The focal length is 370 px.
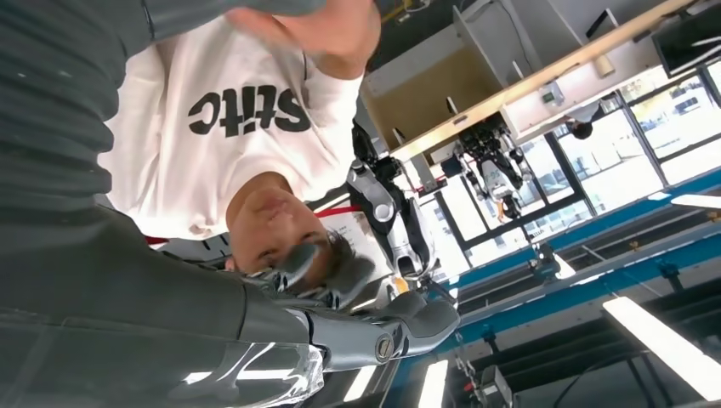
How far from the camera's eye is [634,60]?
2254 mm

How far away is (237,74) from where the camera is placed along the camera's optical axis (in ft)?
1.942

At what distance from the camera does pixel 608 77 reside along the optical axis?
2315mm

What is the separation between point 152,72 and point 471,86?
2.336 m

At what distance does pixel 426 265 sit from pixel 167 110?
143.2 cm

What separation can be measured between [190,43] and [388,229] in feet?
4.136

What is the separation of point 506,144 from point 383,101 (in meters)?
1.609

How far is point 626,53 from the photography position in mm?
2267

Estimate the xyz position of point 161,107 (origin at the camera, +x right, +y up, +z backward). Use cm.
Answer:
(-28.5, 14.6, -52.4)

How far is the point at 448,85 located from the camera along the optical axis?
8.308ft

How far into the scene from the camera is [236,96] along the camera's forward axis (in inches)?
23.46

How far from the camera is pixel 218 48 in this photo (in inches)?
22.15

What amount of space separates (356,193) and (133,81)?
48.85 inches

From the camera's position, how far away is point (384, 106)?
262.7 cm

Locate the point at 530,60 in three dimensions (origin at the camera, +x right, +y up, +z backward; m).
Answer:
(1.136, 0.978, -2.404)

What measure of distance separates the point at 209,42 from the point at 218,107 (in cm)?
9.5

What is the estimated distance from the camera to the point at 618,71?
7.512 ft

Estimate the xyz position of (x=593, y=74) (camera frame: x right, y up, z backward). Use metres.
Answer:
(1.514, 0.870, -2.348)
